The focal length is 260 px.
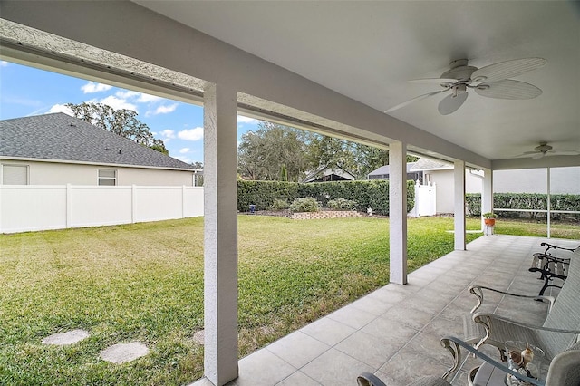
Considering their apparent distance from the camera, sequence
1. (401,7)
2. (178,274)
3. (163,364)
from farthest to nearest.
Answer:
1. (178,274)
2. (163,364)
3. (401,7)

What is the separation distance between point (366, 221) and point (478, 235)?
437 cm

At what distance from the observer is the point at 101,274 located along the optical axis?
4.99 meters

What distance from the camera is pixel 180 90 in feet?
7.72

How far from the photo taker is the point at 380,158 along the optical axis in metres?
22.2

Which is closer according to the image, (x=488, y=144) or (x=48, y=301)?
(x=48, y=301)

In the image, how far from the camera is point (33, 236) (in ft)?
17.6

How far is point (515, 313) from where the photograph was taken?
11.4 ft

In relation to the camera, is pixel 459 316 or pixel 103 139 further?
pixel 103 139

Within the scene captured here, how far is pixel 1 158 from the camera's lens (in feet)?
16.8

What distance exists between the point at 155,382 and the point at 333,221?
10.8 m

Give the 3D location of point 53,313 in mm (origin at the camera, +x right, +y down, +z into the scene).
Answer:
(-3232, 1650, 3576)

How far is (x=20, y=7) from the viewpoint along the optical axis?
1346 mm

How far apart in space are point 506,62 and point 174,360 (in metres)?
3.79

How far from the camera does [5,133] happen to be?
5492 millimetres

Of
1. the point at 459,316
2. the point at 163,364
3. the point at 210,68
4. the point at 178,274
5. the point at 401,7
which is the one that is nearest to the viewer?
the point at 401,7

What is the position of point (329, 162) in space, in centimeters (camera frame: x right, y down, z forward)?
(333, -256, 2214)

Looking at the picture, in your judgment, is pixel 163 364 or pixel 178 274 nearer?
pixel 163 364

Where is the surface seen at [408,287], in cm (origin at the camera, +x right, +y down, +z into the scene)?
(198, 158, 439)

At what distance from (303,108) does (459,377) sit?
2875mm

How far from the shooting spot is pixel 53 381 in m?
2.31

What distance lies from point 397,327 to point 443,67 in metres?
2.87

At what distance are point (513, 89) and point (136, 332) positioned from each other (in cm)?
476
